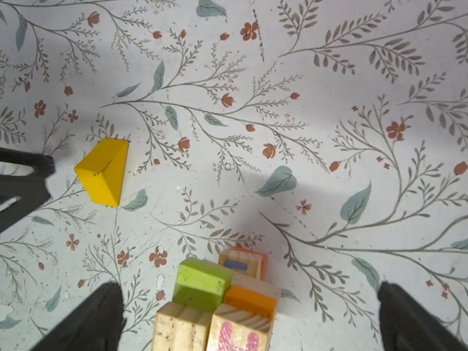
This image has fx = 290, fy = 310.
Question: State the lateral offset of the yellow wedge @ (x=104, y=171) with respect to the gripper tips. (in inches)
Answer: left 4.9in

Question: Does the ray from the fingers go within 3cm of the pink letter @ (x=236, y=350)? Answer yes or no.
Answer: no

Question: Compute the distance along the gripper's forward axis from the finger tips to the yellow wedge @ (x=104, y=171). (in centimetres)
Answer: approx. 15.0cm

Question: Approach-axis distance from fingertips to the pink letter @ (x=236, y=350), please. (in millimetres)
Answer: approx. 22mm

